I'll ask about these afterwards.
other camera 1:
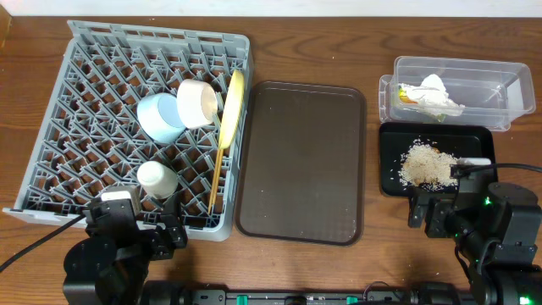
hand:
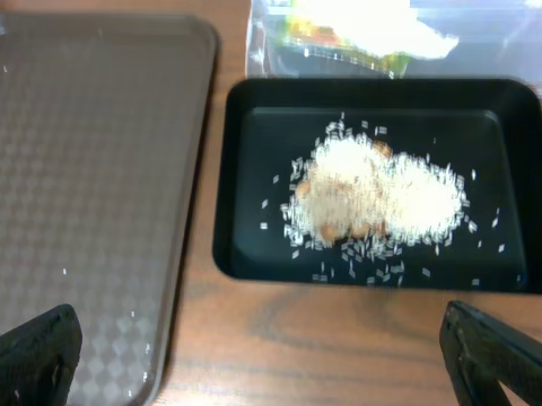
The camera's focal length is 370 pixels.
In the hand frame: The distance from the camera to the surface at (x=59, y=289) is 12.5 inches.
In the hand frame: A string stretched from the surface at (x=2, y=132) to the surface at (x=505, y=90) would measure 19.4 inches.
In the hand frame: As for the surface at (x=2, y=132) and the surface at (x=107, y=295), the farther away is the surface at (x=2, y=132).
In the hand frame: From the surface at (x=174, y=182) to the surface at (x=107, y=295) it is 4.7 inches.
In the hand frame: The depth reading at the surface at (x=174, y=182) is 13.7 inches.
